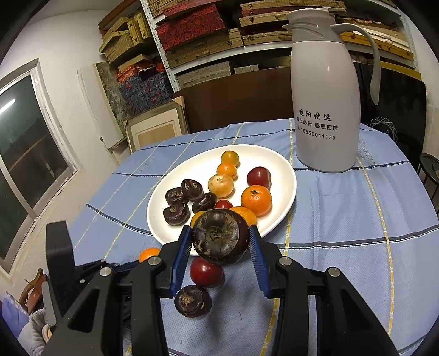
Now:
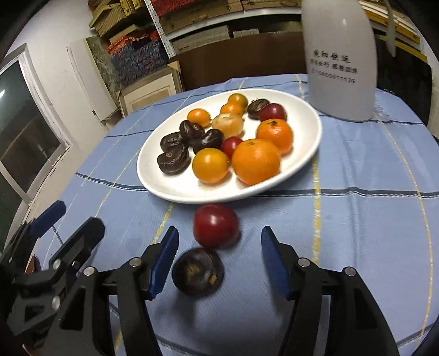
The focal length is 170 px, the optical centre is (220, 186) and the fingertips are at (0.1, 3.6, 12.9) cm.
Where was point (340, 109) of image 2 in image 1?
[322, 163]
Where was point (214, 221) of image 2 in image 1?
[204, 269]
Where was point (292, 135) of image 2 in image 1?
[270, 200]
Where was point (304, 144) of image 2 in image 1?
[282, 204]
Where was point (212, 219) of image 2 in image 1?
[203, 268]
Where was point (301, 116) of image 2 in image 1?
[282, 176]
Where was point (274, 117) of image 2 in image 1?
[257, 183]
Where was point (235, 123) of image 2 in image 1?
[226, 185]
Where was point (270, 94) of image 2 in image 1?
[259, 152]
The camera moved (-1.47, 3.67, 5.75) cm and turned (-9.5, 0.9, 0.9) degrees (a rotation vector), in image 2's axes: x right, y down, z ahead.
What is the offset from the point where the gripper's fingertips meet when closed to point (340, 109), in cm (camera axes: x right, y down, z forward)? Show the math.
Same point in image 1: (322, 163)
Lens distortion: too large to triangulate
Depth by eye ≈ 20.2 cm
Right of the camera ≈ 19.5 cm
Down from the camera ≈ -12.6 cm
Offset = (right, down, depth) - fingertips = (19.5, -12.6, 20.2) - (0.1, 3.6, 12.9) = (19.4, -16.2, 7.3) cm
Between the fingers? no
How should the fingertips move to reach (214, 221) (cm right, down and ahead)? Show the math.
Same point in image 1: (204, 269)
Lens distortion: too large to triangulate
Depth by eye ≈ 12.5 cm
Right of the camera = (x - centre x) · depth / focal length = (214 - 220) · 12.5 / 170 = -0.4 cm
Down from the camera = (y - centre y) · depth / focal length = (221 - 186) · 12.5 / 170 = 2.6 cm
Offset = (right, down, depth) - fingertips = (-0.4, 2.6, 12.5) - (0.1, 3.6, 12.9) = (-0.5, -1.0, -0.4) cm
Between the fingers? maybe
